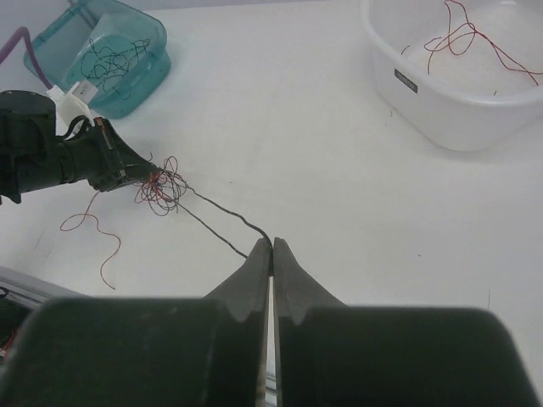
[request] what's the real distance the spot at (x=27, y=75) to the spot at (x=473, y=180)
(in inches)
[reply] 40.2
[request] Check whether the spot at (x=473, y=180) lies at a greater depth than the spot at (x=309, y=48). Return a boolean.
[reply] false
[request] Compared with the spot at (x=27, y=75), is the spot at (x=287, y=105) farther from the camera? Return a boolean.
[reply] false
[request] Camera-to-spot at (x=149, y=26) range, in inches?
[reply] 28.9
[request] I want to know how far the spot at (x=254, y=72) is from the camera. (in inches)
[reply] 27.4
[request] How far does the spot at (x=143, y=161) lie from the point of view of this shot, in inches?
[reply] 21.8
[request] What is the distance between the spot at (x=254, y=72) and the spot at (x=143, y=161), measured point to point, in inches?
[reply] 12.0
